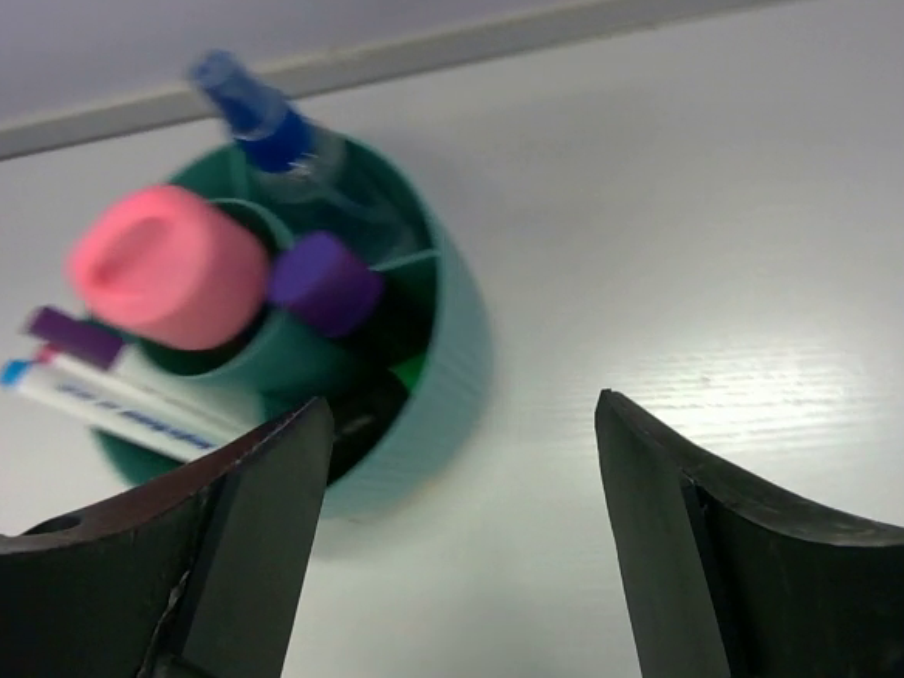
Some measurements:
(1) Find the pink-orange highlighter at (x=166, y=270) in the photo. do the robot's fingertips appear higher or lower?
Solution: lower
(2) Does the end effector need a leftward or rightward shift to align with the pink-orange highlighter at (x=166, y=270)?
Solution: left
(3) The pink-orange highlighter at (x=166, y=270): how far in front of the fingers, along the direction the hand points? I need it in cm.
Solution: 3.4
